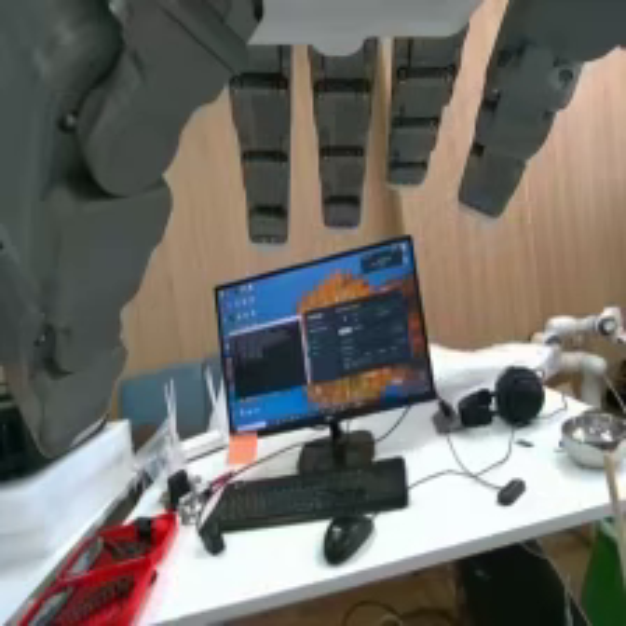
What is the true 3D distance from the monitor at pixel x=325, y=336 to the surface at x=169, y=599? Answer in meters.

They're about 0.558 meters apart.

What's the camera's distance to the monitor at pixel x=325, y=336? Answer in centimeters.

101.6 centimeters or so.

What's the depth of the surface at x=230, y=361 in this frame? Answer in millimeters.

About 1048 millimeters.

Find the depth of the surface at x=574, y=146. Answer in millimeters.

Depth: 2628 millimeters.

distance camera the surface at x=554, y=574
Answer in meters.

Roughly 0.905 meters.

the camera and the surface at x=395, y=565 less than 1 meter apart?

Yes

